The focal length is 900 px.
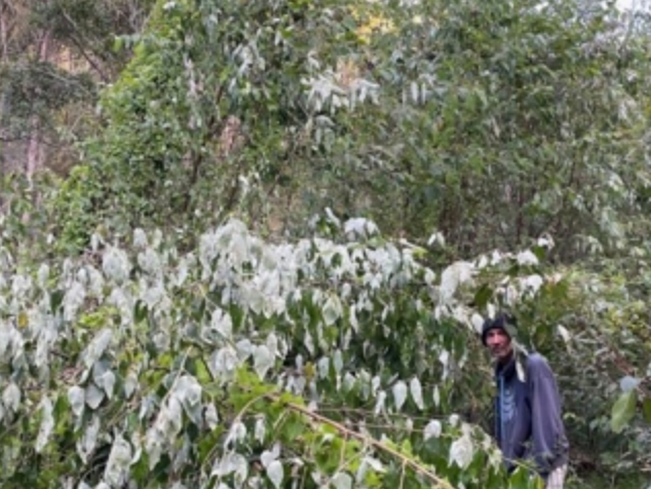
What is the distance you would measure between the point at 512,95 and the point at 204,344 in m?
4.00

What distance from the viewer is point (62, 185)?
7.00 m

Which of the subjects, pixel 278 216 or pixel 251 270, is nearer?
pixel 251 270

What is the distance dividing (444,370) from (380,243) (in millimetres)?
698

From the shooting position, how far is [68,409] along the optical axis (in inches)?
117

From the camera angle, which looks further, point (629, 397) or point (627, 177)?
point (627, 177)

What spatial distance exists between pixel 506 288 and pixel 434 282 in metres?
0.30

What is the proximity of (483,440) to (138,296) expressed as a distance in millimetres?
1252

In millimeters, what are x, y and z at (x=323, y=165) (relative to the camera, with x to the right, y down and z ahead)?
(-13, -494, 5800)

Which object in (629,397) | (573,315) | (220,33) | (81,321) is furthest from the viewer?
(220,33)

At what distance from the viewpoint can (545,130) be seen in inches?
256

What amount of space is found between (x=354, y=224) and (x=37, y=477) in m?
1.51

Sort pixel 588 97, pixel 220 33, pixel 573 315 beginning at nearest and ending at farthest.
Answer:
pixel 573 315 < pixel 220 33 < pixel 588 97

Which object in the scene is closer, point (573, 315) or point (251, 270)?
point (251, 270)

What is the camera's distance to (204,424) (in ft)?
9.17

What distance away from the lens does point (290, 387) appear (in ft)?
10.9

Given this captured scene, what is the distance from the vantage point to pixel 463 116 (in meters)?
5.99

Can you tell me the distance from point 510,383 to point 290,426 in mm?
2044

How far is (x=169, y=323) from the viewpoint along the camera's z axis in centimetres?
301

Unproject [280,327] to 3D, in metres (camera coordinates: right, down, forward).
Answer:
(-0.16, 0.31, 3.27)

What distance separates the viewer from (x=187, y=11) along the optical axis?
576 centimetres

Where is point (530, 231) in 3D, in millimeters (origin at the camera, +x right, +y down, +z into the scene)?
(1544, -92, 6809)

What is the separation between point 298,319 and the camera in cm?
326
